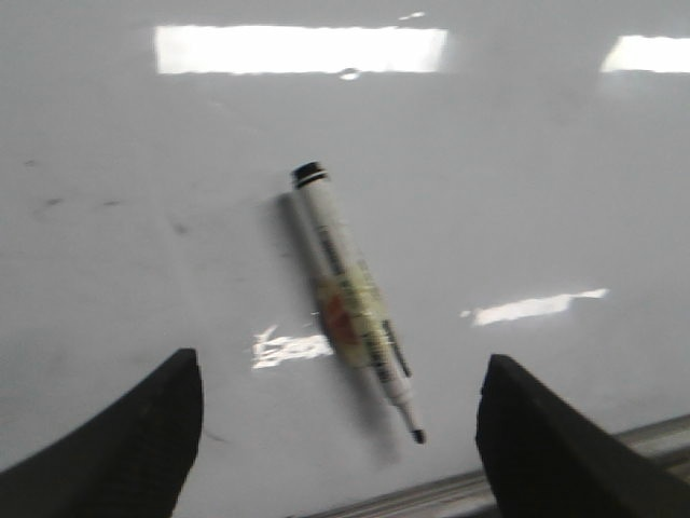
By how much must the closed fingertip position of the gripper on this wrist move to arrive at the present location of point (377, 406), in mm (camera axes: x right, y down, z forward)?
(16, 50, 145)

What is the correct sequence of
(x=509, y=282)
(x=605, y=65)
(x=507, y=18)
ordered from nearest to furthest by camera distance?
(x=509, y=282)
(x=507, y=18)
(x=605, y=65)

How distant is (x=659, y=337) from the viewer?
0.330 metres

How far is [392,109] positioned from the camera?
28.6 cm

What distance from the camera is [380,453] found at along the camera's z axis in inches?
10.18

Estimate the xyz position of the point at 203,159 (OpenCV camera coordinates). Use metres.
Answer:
(-0.066, -0.036, 0.247)

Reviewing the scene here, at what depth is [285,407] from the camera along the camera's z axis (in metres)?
0.246

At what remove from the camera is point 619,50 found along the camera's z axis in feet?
1.150

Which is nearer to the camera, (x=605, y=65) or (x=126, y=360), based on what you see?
(x=126, y=360)

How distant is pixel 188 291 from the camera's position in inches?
9.34

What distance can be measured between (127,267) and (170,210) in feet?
0.100

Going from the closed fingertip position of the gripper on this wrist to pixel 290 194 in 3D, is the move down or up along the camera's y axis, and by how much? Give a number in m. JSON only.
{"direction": "up", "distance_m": 0.054}

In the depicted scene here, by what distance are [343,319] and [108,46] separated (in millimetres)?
162

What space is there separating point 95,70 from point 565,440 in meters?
0.235

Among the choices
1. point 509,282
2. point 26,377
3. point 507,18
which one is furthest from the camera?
point 507,18

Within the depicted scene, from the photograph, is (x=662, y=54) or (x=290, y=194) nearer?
(x=290, y=194)

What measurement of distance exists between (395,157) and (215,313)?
0.123 meters

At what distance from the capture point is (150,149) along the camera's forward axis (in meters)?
0.239

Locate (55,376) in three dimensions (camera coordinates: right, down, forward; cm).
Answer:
(-11.6, 5.6, 21.5)

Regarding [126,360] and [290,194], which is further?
[290,194]

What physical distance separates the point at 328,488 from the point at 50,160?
0.189 m

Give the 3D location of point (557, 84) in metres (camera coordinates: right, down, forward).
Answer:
(0.130, -0.094, 0.329)

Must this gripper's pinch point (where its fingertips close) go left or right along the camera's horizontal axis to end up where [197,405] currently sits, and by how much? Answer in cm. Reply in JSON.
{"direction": "left", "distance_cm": 2.9}

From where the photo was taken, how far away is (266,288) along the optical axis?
9.86 inches

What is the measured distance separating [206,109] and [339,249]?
0.091 metres

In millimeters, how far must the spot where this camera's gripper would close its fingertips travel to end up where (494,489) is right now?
36

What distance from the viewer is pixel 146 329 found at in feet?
0.752
